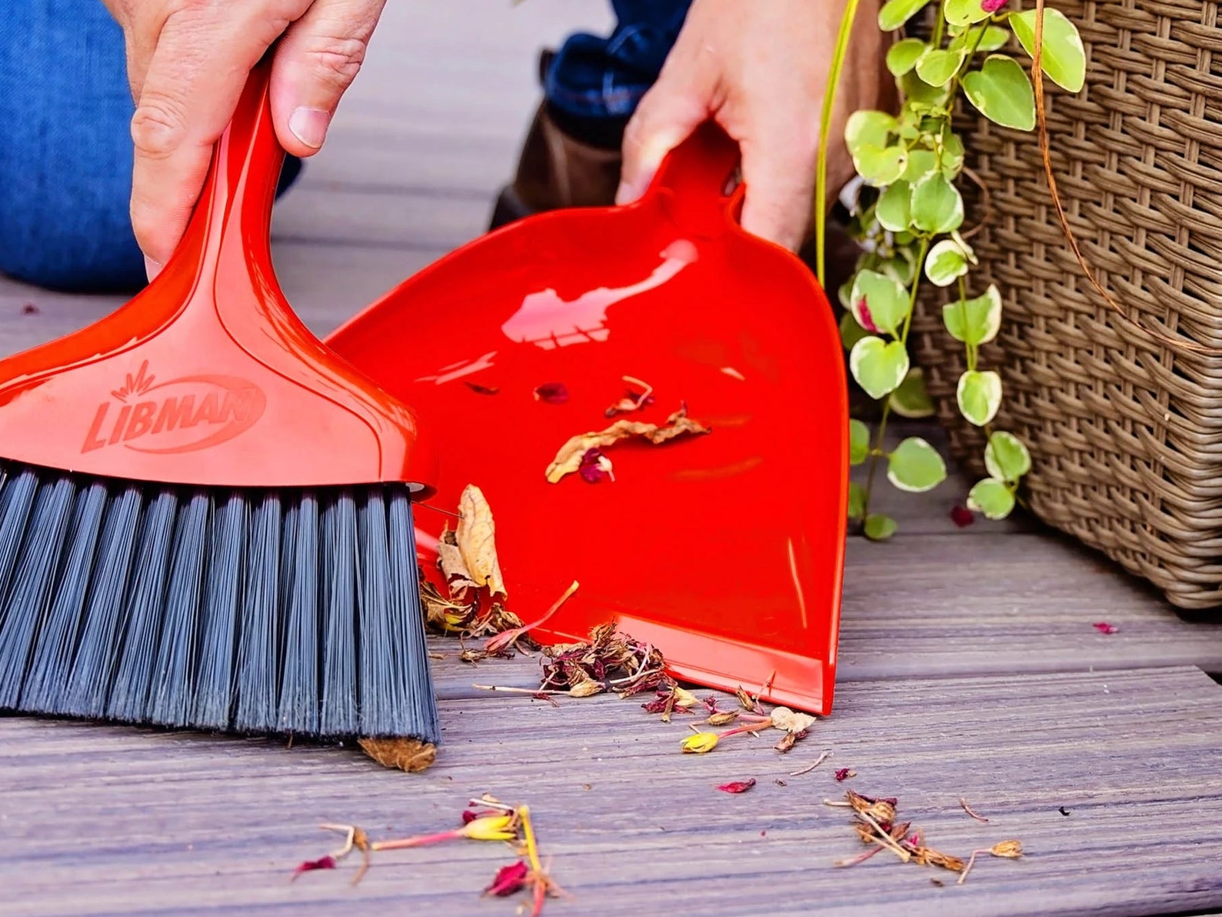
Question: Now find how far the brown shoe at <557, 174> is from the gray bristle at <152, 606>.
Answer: ~46.4 centimeters.

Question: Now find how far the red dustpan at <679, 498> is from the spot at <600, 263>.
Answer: ~11.6 centimeters.

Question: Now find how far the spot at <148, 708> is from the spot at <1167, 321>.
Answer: ~40.4 centimeters.

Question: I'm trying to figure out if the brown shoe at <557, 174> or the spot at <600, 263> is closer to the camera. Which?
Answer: The spot at <600, 263>.

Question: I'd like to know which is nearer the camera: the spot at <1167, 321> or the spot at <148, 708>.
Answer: The spot at <148, 708>.

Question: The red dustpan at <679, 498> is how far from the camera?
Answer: ~87.2 centimeters.

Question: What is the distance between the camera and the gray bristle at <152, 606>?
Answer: ~77.1 centimeters.

